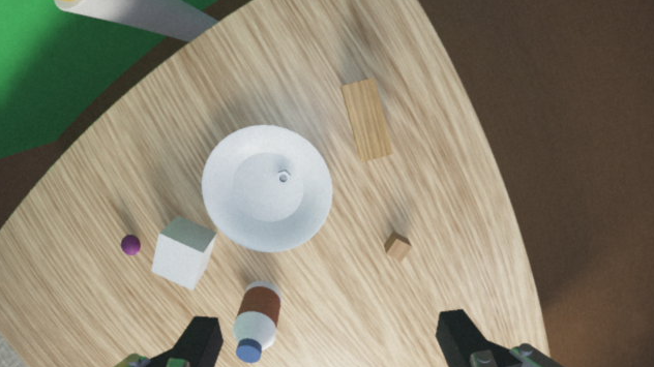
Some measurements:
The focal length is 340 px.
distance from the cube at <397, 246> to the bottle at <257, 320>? 7.8in
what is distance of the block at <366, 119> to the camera 14.4in
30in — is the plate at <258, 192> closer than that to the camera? Yes
